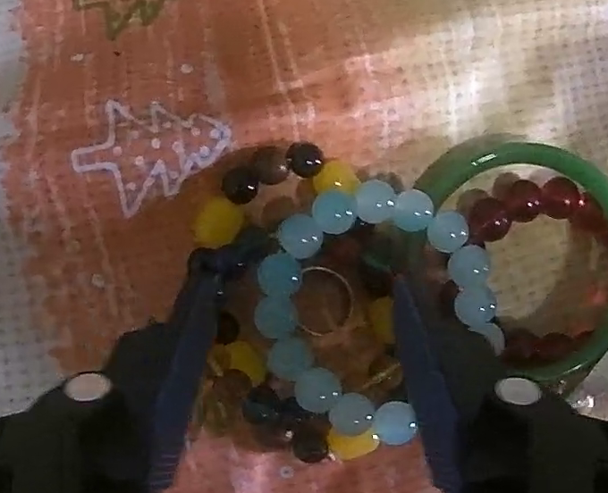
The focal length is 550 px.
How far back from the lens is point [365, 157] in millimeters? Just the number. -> 156
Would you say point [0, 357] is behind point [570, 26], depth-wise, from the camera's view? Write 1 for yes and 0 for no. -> 0
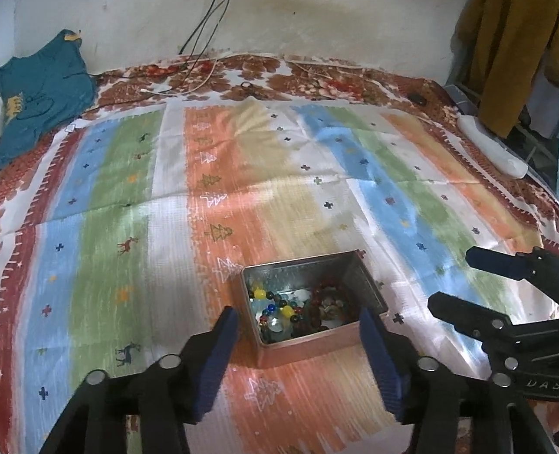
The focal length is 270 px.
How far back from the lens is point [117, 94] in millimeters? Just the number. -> 688
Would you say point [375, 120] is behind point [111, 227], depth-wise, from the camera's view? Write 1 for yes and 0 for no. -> 1
